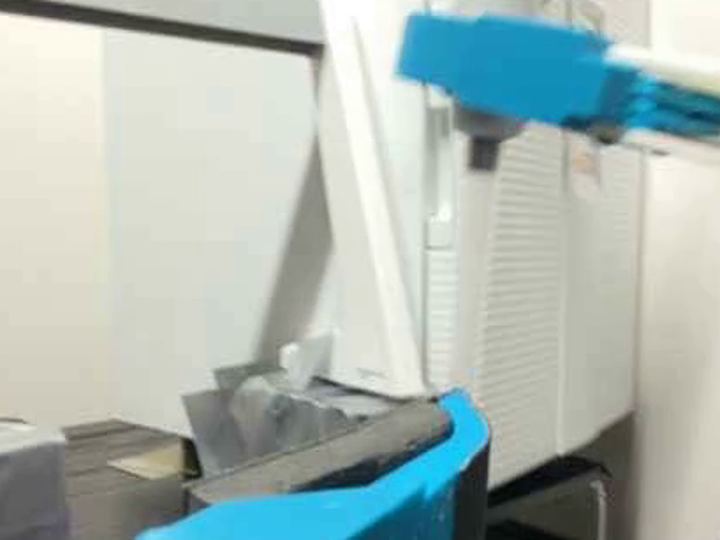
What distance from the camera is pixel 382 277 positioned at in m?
0.476

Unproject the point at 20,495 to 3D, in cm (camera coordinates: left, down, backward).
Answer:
(15.9, 10.6, -36.0)

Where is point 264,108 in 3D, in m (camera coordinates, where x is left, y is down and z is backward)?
(0.073, -0.124, -0.600)

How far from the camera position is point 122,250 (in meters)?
0.733

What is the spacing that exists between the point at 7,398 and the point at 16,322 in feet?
0.321

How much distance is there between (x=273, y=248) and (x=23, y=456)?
0.907ft

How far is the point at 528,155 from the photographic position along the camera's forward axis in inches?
21.43

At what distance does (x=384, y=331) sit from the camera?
1.547 ft

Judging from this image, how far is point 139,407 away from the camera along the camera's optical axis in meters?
0.724

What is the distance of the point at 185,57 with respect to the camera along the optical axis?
0.659 m

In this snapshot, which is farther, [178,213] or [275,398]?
[178,213]

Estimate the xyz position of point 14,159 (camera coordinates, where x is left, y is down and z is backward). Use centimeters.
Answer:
(43.9, -14.0, -100.6)

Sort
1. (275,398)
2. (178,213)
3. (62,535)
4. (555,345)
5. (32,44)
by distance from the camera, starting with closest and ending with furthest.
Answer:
(62,535)
(275,398)
(555,345)
(178,213)
(32,44)

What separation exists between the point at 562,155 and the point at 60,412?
2.497 ft

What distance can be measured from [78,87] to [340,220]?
0.688 metres

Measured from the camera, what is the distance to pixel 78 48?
1050mm

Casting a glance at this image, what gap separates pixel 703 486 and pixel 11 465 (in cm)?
63.7

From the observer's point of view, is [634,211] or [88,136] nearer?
[634,211]

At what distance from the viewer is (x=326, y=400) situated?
1.528 ft

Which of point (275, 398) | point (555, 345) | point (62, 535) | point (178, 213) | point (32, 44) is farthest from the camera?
point (32, 44)

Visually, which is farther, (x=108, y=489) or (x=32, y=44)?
(x=32, y=44)

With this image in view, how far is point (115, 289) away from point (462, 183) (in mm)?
394

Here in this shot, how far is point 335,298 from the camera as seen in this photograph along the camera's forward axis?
562mm
